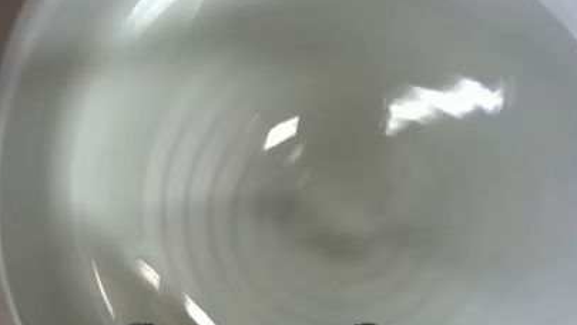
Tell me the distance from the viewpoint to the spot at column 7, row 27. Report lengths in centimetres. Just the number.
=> 13.2
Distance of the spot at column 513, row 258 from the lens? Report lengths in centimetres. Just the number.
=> 12.9
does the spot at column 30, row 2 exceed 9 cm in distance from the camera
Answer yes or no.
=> yes
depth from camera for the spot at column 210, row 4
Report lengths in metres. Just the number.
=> 0.119
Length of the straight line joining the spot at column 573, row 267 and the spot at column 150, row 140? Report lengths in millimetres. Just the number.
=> 120
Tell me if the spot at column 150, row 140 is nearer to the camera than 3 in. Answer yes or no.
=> no
